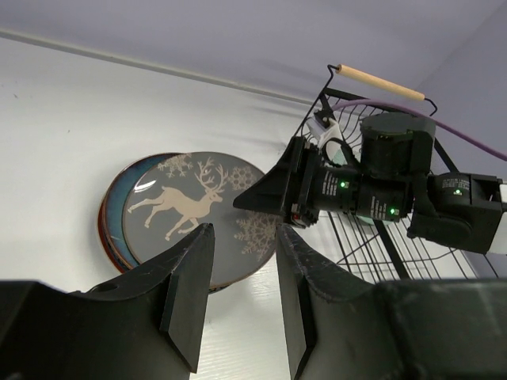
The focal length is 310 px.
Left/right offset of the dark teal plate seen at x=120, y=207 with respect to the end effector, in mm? Probably 161 mm to the left.
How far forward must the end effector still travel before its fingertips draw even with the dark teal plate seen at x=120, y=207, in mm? 146 mm in the pointing direction.
